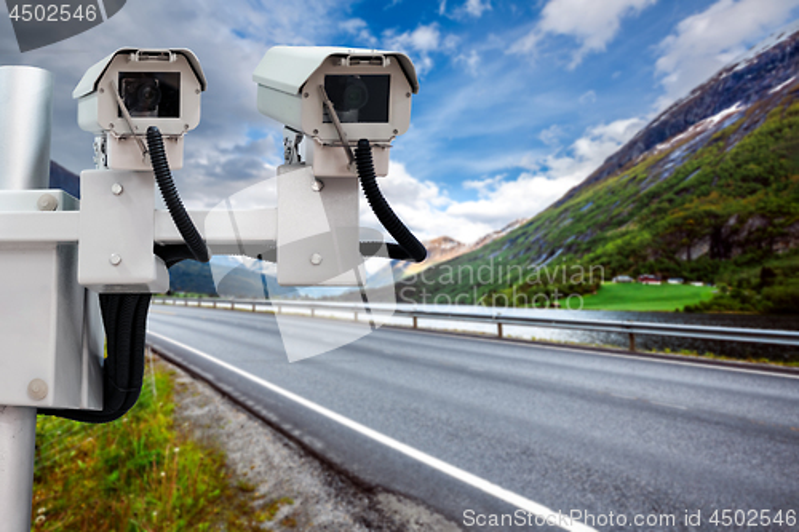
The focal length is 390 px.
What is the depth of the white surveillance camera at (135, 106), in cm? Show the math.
Edge pixels: (73, 90), (204, 90)
Physical size ≈ 24.2 cm
Size in pixels = 204 - 73 = 131 px
Distance from the camera = focal length × physical size / size in pixels = 390 × 24.2 / 131 = 72.0 cm
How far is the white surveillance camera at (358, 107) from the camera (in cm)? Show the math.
Edge pixels: (253, 79), (418, 80)
Physical size ≈ 31.0 cm
Size in pixels = √((418 - 253)² + (80 - 79)²) = 165 px
Distance from the camera = focal length × physical size / size in pixels = 390 × 31.0 / 165 = 73.3 cm
